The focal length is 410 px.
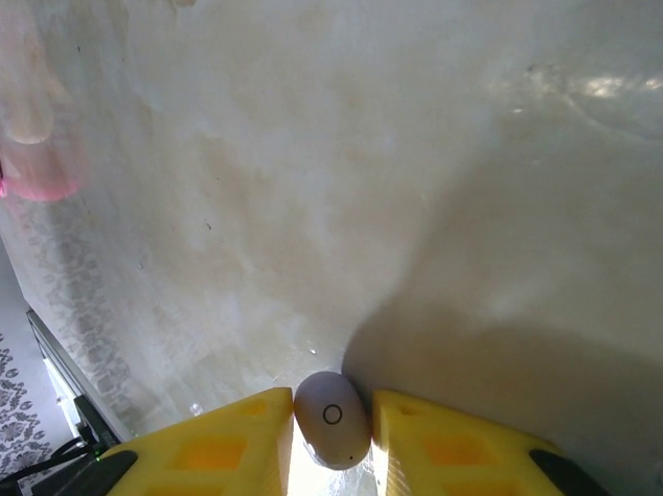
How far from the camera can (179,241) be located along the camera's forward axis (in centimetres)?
13.8

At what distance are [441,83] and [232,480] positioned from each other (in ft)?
0.21

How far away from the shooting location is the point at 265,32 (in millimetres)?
80

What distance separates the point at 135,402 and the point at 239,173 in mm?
229

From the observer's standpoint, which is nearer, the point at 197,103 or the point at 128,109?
the point at 197,103

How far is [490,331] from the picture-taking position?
66 millimetres

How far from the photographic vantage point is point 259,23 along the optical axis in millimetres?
80

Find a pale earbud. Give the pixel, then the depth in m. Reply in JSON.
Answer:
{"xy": [332, 418], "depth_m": 0.088}

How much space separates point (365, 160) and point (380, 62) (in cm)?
1.6

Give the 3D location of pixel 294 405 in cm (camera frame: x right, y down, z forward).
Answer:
(-0.9, 3.6, 9.4)

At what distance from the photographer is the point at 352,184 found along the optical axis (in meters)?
0.08

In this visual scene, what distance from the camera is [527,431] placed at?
0.07 metres

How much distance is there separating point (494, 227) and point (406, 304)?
0.02 meters

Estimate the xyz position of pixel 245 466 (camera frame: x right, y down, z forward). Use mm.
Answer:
(-13, 33, 61)

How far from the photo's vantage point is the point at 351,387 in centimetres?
9.3

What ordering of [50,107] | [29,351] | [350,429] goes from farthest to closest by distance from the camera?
[29,351] → [50,107] → [350,429]

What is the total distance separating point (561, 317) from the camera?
5.7 cm

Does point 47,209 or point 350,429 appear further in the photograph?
point 47,209
